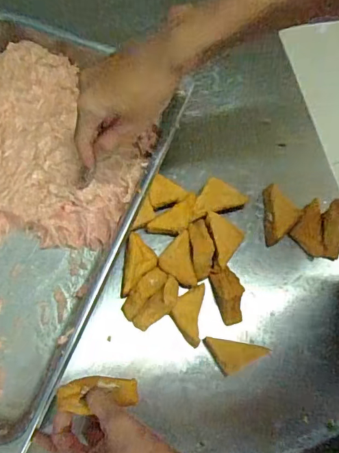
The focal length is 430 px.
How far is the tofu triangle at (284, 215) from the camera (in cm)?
58.1
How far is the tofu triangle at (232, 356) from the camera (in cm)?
55.7
